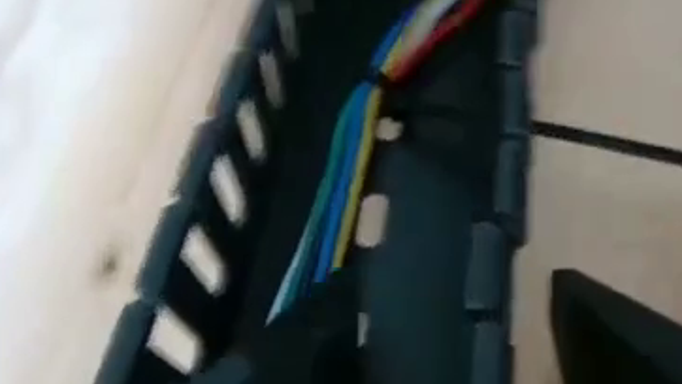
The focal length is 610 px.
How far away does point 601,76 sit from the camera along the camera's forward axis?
16.5cm

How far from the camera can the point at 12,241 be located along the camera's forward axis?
214 mm

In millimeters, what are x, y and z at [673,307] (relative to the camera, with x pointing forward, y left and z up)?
(137, -79, -28)

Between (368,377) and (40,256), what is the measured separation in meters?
0.146

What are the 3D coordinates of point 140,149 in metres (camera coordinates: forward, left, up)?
(0.211, 0.066, 0.014)

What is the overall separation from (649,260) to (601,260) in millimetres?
11

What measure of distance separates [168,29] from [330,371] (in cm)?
18.4

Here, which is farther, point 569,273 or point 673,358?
point 569,273

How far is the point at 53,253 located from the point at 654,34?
0.196 meters

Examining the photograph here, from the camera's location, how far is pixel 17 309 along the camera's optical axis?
20.2 cm

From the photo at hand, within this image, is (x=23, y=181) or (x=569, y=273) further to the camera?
(x=23, y=181)

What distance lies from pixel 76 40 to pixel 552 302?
0.700 ft

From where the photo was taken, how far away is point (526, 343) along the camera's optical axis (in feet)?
0.470

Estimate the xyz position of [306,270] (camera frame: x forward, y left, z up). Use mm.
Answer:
(115, 6, -14)

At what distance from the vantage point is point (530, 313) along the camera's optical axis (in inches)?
5.74

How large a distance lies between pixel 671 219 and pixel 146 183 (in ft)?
0.516

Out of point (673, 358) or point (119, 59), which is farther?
point (119, 59)

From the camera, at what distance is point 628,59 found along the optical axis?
164mm

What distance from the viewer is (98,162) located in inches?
8.48

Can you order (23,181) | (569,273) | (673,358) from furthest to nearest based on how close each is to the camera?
(23,181)
(569,273)
(673,358)

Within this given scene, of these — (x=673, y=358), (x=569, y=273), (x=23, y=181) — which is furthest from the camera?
(x=23, y=181)

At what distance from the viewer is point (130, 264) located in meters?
0.193

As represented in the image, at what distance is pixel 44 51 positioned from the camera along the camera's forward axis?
0.816ft
